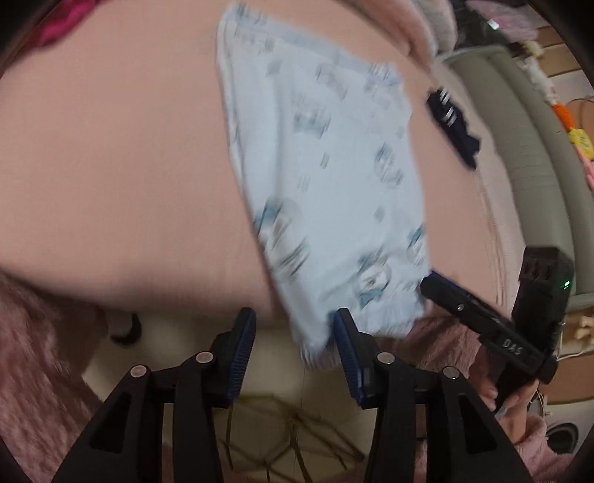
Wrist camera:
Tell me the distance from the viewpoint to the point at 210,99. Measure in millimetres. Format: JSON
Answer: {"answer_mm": 126}
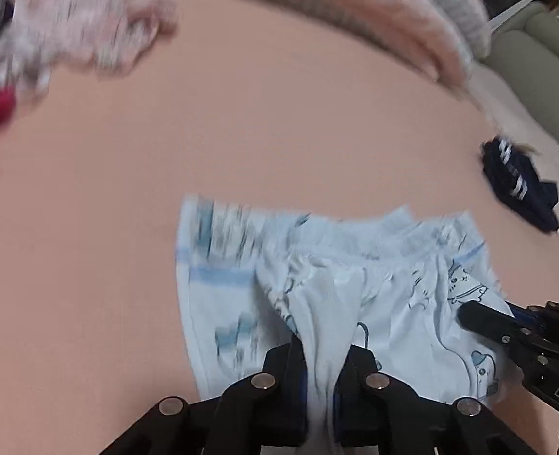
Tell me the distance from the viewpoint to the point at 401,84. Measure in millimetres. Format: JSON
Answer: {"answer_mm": 468}
